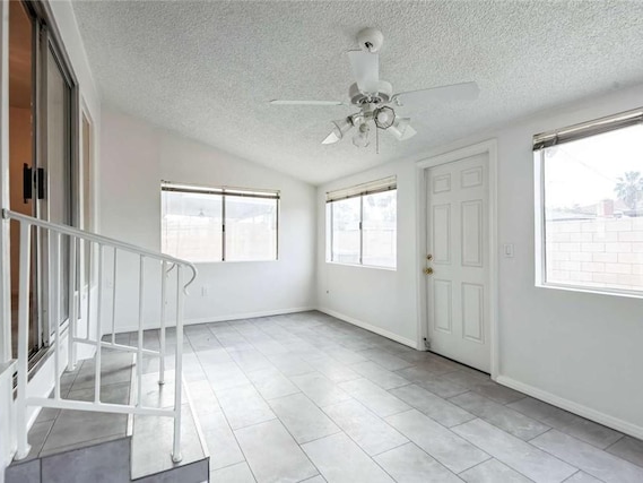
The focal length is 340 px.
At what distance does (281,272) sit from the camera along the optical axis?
561cm

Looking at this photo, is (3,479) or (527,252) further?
(527,252)

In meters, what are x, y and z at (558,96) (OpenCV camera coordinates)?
(1.69, -1.03, 2.41)

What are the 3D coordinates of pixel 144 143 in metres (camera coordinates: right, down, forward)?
(-2.35, -1.30, 4.56)

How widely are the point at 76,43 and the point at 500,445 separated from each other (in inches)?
163

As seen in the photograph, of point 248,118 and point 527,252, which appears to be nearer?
point 527,252

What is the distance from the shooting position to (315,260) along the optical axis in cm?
595

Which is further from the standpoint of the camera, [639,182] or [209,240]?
[209,240]

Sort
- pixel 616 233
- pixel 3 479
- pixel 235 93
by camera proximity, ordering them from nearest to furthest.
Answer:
pixel 3 479 → pixel 616 233 → pixel 235 93

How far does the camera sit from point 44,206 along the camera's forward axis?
79.3 inches

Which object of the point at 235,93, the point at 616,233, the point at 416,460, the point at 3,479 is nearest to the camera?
the point at 3,479

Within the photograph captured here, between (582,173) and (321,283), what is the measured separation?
4.03 m

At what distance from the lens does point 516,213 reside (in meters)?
2.81

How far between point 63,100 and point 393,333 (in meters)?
3.93

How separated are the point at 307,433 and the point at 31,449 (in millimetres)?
1420

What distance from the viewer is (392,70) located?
2.41 meters

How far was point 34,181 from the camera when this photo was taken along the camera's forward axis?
1.88m

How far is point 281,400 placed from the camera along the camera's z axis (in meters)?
2.67

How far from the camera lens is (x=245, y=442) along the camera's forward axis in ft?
6.99

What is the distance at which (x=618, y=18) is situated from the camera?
169 cm

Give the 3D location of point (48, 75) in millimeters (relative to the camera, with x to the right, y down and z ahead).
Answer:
(-1649, -1003, 2085)

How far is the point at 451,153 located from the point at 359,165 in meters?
1.39

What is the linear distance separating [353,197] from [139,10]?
333 centimetres
